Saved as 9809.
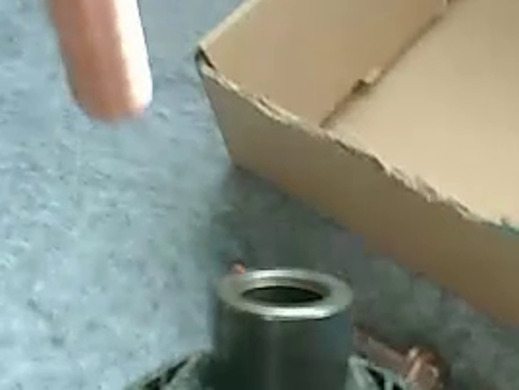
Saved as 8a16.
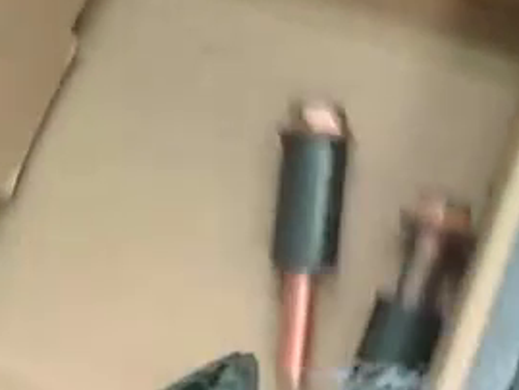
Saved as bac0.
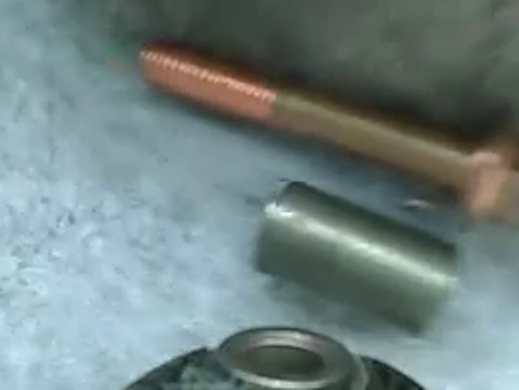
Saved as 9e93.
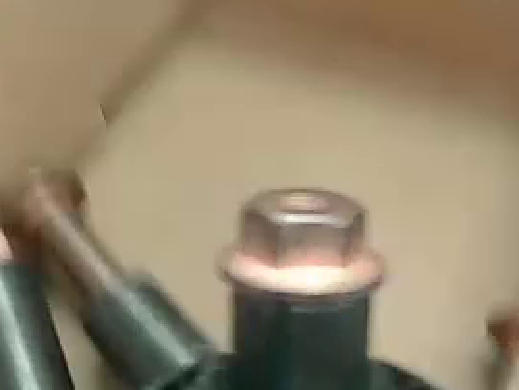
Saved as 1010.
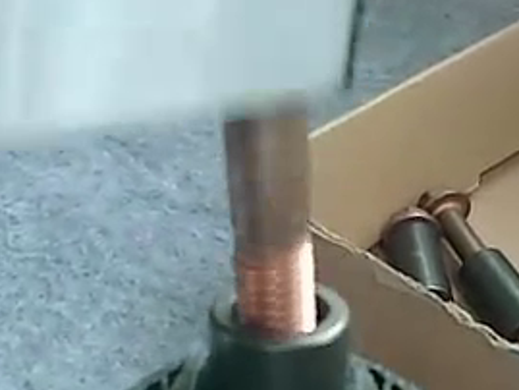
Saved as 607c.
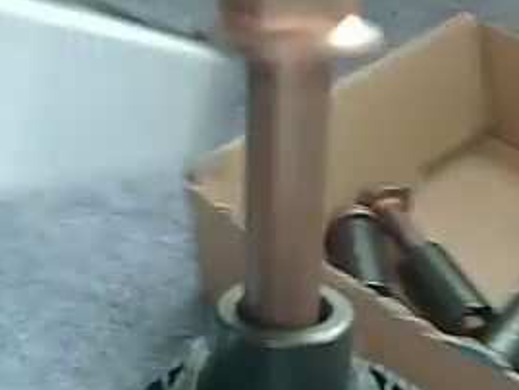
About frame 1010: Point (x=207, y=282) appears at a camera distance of 30.5 centimeters.
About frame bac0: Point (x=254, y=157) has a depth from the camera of 16.5 centimeters.
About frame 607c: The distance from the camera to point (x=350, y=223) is 29.9 centimeters.
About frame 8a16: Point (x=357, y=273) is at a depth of 23.0 centimeters.
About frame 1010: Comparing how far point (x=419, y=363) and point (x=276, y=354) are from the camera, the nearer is point (x=276, y=354).
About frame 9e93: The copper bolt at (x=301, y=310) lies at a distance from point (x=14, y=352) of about 9.2 centimeters.
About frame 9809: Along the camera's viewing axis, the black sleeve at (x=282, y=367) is 10.6 centimeters out.
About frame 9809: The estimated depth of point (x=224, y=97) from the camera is 26.3 centimeters.
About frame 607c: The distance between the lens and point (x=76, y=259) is 31.7 centimeters.
